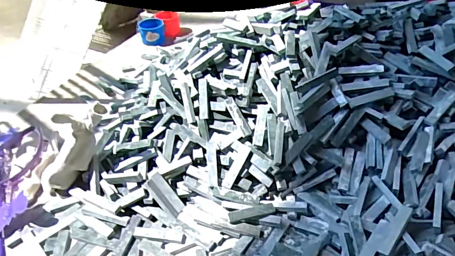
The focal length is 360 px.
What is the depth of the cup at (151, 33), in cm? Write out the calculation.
Opposite edges: (152, 17), (152, 45)
Actual size ≈ 6.5 cm
Size in pixels = 45 - 17 = 28 px
Distance = focal length * actual size / size in pixels = 360 * 6.5 / 28 = 83.6 cm
